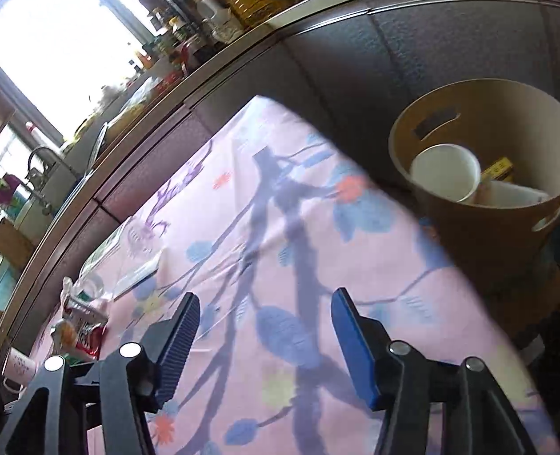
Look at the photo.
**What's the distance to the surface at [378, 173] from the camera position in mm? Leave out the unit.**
981

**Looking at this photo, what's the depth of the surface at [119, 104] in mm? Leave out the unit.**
986

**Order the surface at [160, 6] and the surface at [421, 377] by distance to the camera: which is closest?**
surface at [421, 377]

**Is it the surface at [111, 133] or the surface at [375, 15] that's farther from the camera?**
surface at [111, 133]

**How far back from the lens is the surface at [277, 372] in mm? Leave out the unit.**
144

